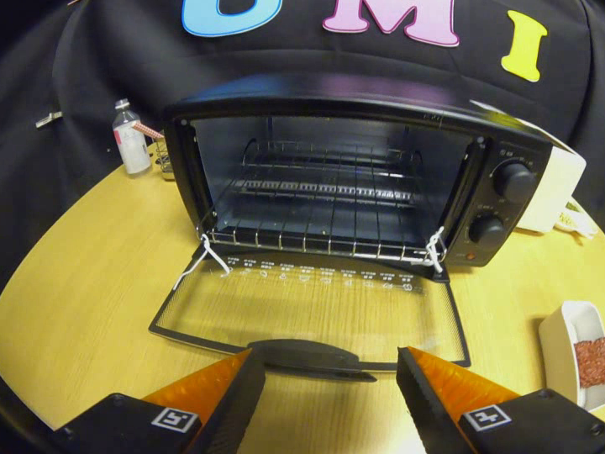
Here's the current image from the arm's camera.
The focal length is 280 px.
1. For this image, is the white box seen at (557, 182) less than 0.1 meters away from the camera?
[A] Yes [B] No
[B]
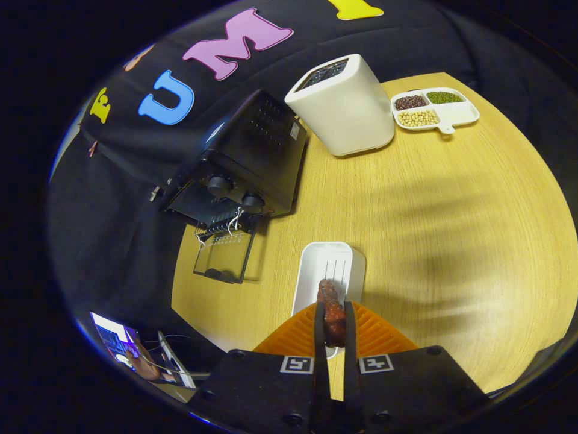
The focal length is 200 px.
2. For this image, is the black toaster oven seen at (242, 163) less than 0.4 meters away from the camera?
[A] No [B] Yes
[B]
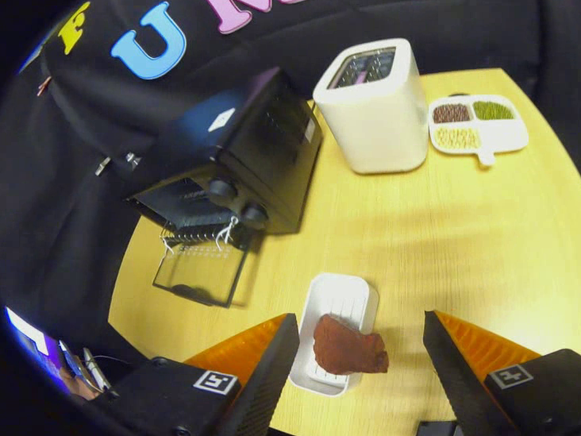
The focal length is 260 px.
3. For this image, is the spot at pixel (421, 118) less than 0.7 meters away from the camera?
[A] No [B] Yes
[B]
